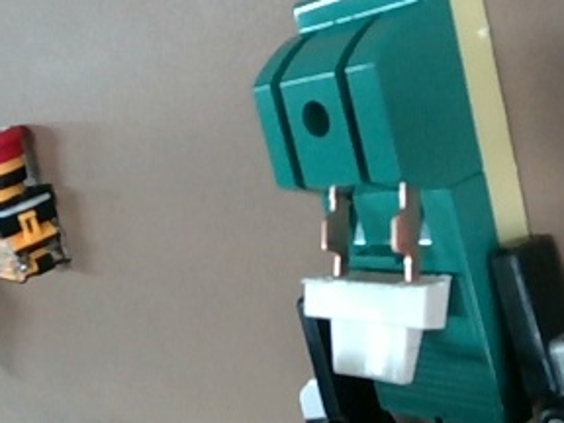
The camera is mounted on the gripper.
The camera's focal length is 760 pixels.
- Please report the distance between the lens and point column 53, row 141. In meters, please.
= 0.373
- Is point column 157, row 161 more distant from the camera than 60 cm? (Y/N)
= N
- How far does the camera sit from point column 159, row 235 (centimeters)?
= 33.2
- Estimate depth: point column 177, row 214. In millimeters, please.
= 317
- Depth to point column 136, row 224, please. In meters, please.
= 0.344
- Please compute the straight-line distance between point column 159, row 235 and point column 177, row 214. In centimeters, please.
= 2.0
